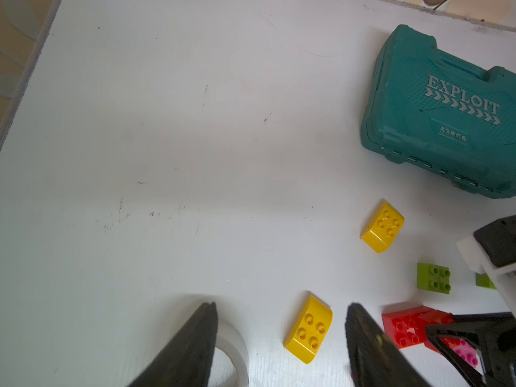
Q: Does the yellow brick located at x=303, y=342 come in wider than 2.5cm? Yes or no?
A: Yes
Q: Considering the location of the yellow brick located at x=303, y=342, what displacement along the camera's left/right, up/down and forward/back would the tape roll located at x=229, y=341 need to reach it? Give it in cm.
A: right 7.5, down 2.1 and forward 3.0
